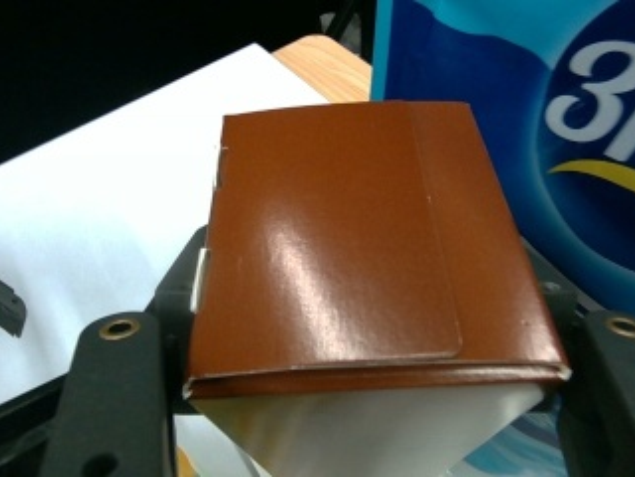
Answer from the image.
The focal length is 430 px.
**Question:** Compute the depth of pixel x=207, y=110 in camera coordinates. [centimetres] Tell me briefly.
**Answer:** In this image, the depth of pixel x=207, y=110 is roughly 42.7 centimetres.

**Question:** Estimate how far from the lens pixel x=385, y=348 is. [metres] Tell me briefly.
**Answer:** Pixel x=385, y=348 lies at roughly 0.065 metres from the camera.

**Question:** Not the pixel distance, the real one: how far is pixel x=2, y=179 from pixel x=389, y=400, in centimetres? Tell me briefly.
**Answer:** From pixel x=2, y=179 to pixel x=389, y=400 it is 45.5 centimetres.

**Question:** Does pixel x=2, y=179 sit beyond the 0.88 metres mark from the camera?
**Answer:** No.

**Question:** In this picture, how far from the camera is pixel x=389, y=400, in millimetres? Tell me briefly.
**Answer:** Measured from the camera, pixel x=389, y=400 is 68 millimetres away.

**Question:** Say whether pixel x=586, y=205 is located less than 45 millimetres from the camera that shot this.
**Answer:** No.

